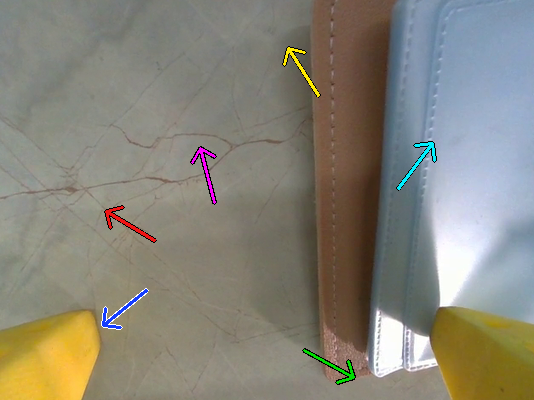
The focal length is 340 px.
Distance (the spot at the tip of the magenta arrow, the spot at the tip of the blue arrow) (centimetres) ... 5.8
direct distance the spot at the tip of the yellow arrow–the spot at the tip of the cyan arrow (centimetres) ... 3.8
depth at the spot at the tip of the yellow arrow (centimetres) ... 7.4
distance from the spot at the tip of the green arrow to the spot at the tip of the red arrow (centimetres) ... 8.8
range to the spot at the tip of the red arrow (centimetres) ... 8.2
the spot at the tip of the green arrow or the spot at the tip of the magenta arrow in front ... spot at the tip of the magenta arrow
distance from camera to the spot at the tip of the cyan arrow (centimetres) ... 7.3
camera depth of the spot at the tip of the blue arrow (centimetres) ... 9.3
